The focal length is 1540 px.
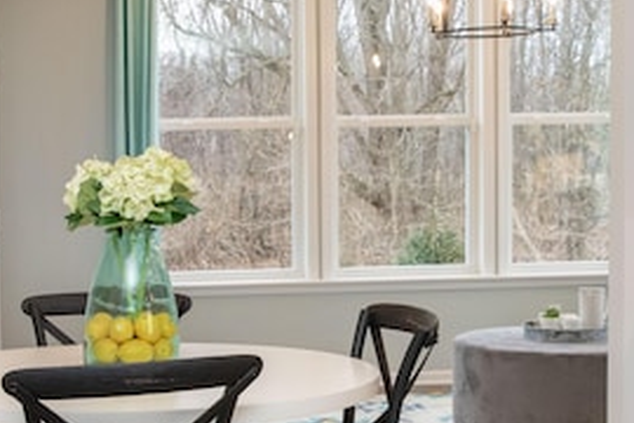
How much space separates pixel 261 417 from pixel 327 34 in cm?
539

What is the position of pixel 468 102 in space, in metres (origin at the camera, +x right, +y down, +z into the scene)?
(0.83, -0.60, 8.49)

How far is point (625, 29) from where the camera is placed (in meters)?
4.97

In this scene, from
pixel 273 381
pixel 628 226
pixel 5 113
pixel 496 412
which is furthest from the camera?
pixel 5 113

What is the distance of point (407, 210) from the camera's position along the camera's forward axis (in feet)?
27.9

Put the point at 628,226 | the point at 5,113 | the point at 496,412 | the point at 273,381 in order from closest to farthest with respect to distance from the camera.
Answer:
the point at 273,381 < the point at 628,226 < the point at 496,412 < the point at 5,113

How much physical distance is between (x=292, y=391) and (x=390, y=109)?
5.37 m

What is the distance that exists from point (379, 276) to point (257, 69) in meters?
1.30

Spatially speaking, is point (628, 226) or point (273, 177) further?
point (273, 177)

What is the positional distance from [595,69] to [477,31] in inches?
56.7

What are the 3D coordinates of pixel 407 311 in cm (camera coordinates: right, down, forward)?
(21, 24, 364)

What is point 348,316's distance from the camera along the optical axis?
8.32m

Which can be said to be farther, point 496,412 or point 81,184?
point 496,412

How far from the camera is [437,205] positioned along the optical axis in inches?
336

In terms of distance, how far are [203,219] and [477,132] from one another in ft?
5.17

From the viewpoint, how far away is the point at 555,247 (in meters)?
8.60

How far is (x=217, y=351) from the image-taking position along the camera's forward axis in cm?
396

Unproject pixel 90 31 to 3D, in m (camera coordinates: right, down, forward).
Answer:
(-1.16, -0.92, 8.01)

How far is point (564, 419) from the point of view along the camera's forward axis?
251 inches

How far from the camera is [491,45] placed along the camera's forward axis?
8.46 m

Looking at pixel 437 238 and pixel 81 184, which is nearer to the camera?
pixel 81 184

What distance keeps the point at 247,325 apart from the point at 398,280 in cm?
85

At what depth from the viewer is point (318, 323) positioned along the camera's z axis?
8.31 meters
